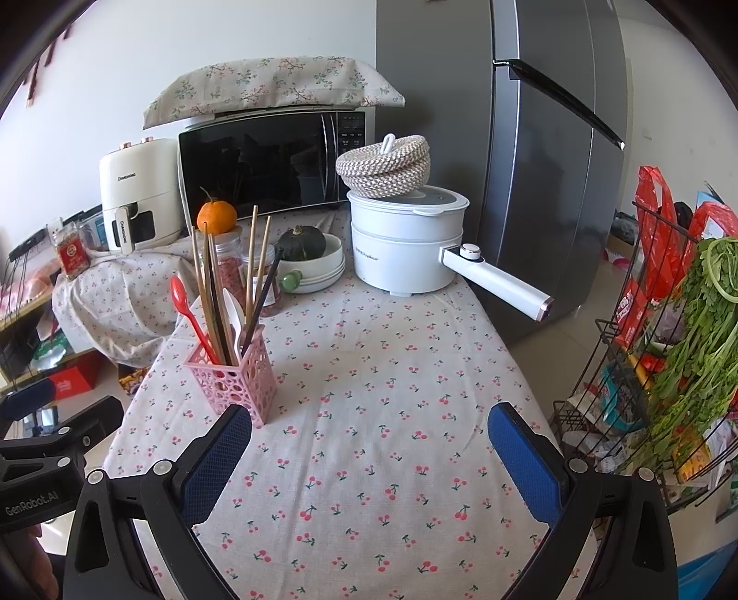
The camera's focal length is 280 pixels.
Operator: How far from the camera would you say the point at (254, 139) is? Reply in plain English.
Robot: The camera is separated from the point at (254, 139) by 0.505 m.
Operator: Distance of the point at (514, 465) from the lens? Reply in plain English.
Robot: The camera sees the point at (514, 465) at a depth of 0.082 m.
Operator: What distance is the point at (410, 124) from the camera at? Reply in plain English.
Robot: From the viewpoint of this photo, the point at (410, 124) is 0.688 m away.
Operator: Guess how far the point at (535, 377) is from the lens. Reply in plain English.
Robot: The estimated depth of the point at (535, 377) from the camera is 0.783 m.
Operator: distance from the point at (348, 325) to the point at (535, 377)? Reply in plain English.
Robot: A string stretched from the point at (348, 325) to the point at (535, 377) would measure 0.658 m.
Operator: What depth does the camera see the point at (425, 163) at? Reply in plain English.
Robot: The camera depth at the point at (425, 163) is 0.433 m.
